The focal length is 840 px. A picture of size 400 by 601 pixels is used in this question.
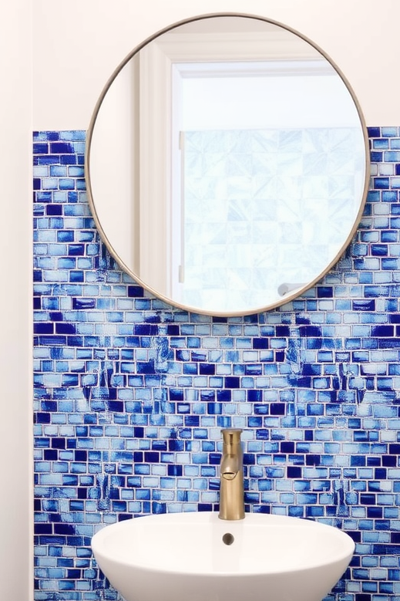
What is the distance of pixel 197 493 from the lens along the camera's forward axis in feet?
6.09

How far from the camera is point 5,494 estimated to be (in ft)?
5.67

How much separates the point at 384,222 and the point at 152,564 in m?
0.87

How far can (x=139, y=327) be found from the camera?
189cm

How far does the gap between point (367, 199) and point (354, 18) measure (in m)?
0.40

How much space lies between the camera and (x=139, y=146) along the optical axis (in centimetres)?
190

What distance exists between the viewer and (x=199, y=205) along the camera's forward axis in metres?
1.87

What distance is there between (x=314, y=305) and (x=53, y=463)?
686 millimetres

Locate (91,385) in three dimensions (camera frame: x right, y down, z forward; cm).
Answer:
(-24, 19, 190)

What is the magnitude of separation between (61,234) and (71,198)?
3.3 inches

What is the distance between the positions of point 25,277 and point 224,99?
0.59m

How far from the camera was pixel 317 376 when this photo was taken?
6.04 ft

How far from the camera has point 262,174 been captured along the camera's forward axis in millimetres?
1862

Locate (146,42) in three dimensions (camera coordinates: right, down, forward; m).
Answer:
(-0.12, -0.57, 1.89)

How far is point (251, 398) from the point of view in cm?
186

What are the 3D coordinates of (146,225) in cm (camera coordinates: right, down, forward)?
(-12, -17, 188)

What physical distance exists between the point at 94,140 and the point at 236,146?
1.04 ft

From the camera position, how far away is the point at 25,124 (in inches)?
74.5
